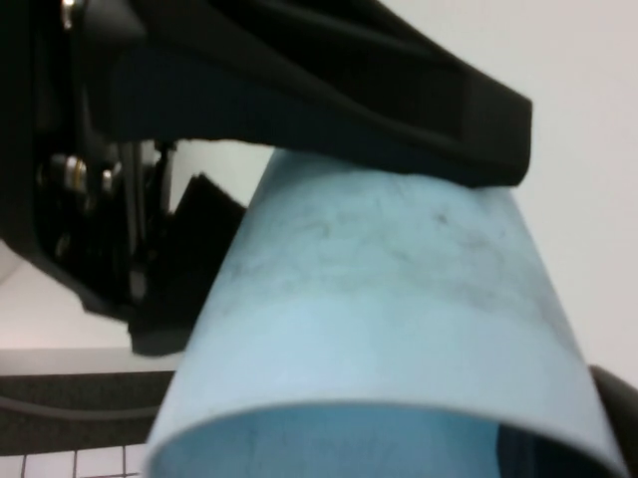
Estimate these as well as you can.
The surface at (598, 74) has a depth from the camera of 21.7 in.
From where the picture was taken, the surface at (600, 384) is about 4.1 in away.
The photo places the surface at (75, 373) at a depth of 22.2 in.
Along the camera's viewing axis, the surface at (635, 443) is 3.5 in out.
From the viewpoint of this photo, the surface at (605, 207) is 22.2 in away.
